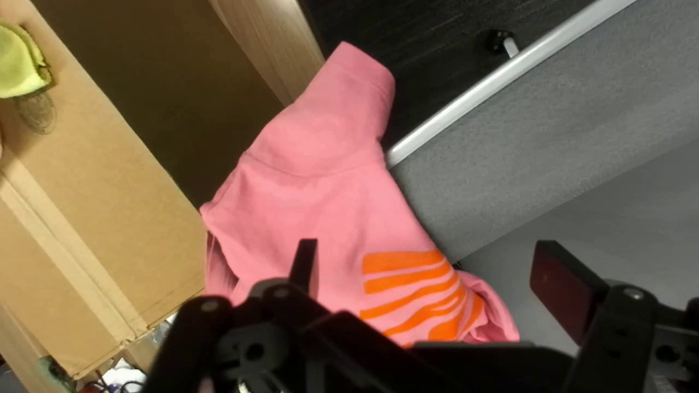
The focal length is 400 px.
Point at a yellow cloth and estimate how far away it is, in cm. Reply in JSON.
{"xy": [25, 77], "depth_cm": 34.7}
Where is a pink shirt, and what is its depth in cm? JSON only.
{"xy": [309, 187], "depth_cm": 22.0}
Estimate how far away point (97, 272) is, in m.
0.427
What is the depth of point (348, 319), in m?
0.096
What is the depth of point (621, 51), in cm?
15.2
